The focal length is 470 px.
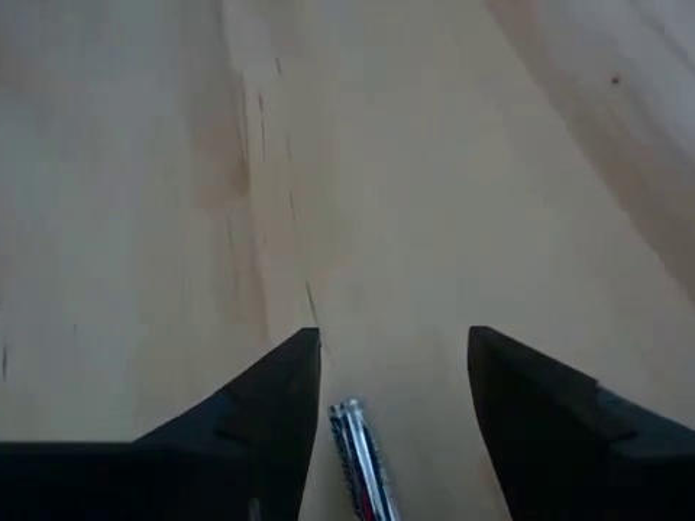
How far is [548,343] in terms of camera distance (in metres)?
0.126

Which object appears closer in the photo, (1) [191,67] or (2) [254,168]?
(2) [254,168]

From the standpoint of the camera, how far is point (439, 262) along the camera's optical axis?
0.144 meters

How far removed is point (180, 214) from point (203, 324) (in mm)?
47

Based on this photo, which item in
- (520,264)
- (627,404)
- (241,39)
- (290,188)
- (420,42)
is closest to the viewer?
(627,404)

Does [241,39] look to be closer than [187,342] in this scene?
No

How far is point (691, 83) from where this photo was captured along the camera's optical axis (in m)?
0.165

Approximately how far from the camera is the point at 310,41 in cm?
21.1

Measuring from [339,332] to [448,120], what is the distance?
0.090 m

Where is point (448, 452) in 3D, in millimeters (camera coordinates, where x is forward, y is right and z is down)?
(116, 25, 47)

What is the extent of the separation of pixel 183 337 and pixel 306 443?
70 mm

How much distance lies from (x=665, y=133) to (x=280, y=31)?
0.540 ft

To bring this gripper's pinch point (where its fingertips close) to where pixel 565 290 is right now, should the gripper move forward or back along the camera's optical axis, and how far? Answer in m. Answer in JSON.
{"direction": "forward", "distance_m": 0.024}

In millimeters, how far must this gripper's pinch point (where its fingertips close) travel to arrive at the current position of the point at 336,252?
49

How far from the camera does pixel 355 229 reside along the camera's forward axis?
155 millimetres

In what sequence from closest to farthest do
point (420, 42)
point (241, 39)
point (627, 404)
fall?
1. point (627, 404)
2. point (420, 42)
3. point (241, 39)

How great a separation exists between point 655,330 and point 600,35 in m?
0.125

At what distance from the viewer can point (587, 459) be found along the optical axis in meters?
0.061

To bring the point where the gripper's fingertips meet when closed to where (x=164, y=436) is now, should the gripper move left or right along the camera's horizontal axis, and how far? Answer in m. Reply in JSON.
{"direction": "left", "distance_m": 0.033}

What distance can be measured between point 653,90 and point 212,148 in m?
0.164

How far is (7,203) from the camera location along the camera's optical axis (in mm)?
188

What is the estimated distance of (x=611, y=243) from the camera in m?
0.138

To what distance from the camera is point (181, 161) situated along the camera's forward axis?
18.4 centimetres

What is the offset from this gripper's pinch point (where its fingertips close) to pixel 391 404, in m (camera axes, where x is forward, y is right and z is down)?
(0.015, 0.002, 0.019)

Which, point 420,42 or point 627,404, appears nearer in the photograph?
point 627,404

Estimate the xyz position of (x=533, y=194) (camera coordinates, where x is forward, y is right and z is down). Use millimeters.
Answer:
(151, 59, -21)

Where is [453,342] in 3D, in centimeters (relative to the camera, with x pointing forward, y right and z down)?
(13.0, 2.9, 2.3)
